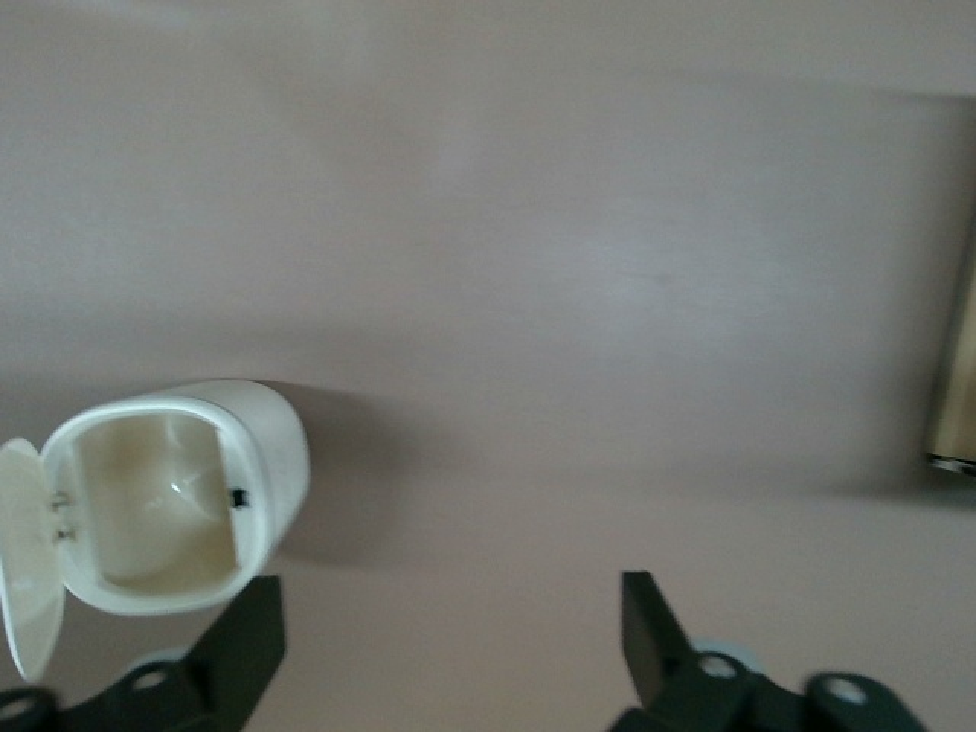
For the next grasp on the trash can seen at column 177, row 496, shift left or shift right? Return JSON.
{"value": "left"}
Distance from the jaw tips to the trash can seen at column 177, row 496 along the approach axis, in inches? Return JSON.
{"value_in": 10.2}
